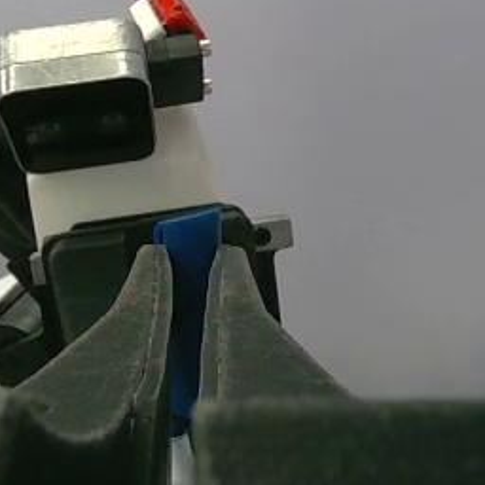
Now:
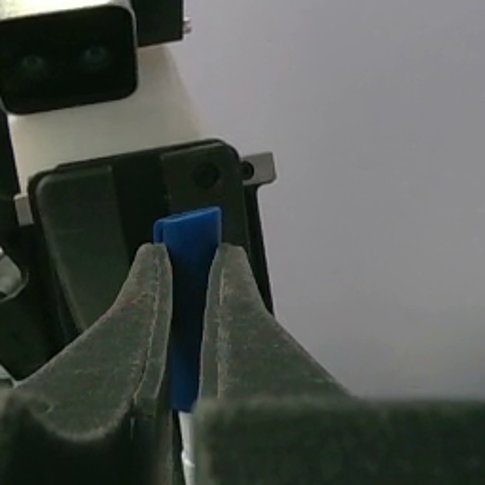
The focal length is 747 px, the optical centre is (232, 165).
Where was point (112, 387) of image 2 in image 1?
on the gripper
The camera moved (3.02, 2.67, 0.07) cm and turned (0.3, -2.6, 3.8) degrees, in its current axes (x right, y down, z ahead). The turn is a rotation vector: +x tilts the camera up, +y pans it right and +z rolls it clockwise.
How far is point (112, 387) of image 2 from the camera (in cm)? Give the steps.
Match in image 1: it moves with the camera, so can't triangulate
Depth by eye ≈ 7.8 cm
